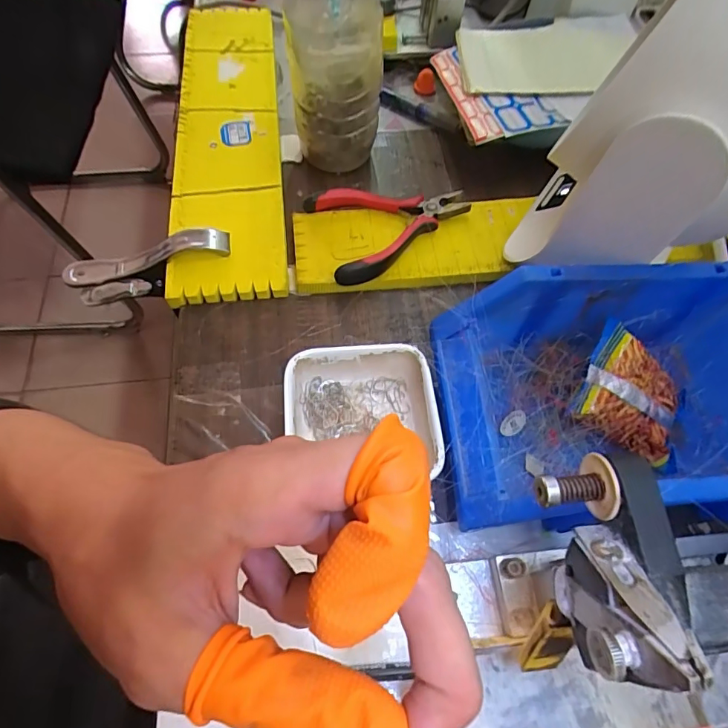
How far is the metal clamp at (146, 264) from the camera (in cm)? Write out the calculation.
Edge pixels: (65, 283), (229, 236)
Physical span parallel to the image plane ≈ 12.1 cm
Span in the image = √((229 − 65)² + (283 − 236)²) = 171 px
Focal length ≈ 470 px
Depth = focal length × physical span ÷ span in the image = 470 × 12.1 ÷ 171 = 33.3 cm
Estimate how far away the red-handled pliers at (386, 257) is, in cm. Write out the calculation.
Edge pixels: (335, 270), (469, 211)
Physical span parallel to the image plane ≈ 10.2 cm
Span in the image = √((469 − 335)² + (270 − 211)²) = 146 px
Depth = focal length × physical span ÷ span in the image = 470 × 10.2 ÷ 146 = 32.8 cm
